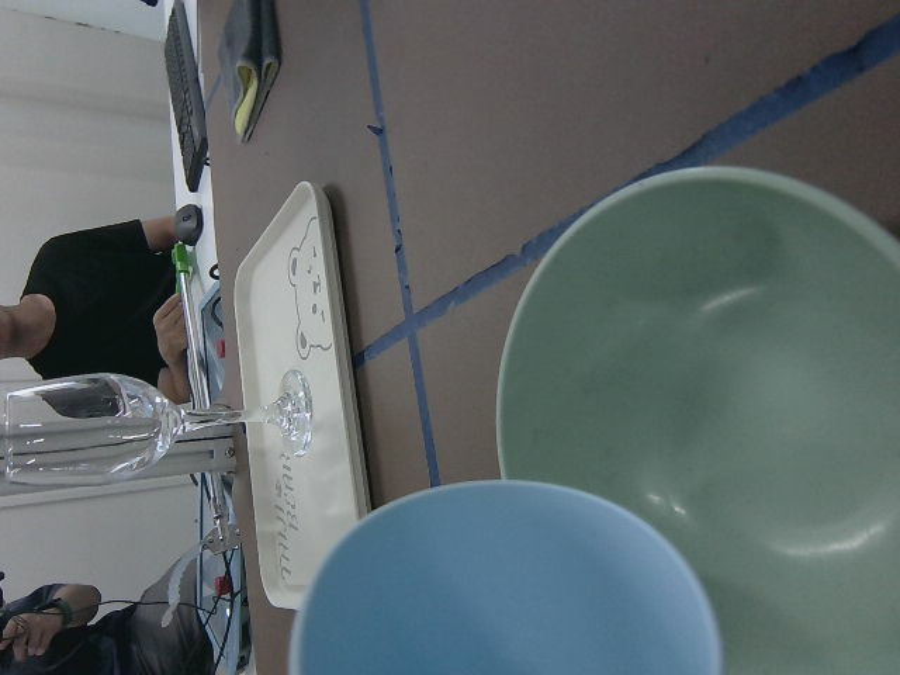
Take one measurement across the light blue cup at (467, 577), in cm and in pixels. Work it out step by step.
Actual size ≈ 9.3 cm
Edges: (317, 577), (695, 577)
Apparent size = 695 − 317 = 378 px
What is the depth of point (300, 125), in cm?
52.5
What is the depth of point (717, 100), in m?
0.211
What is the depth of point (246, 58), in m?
0.571
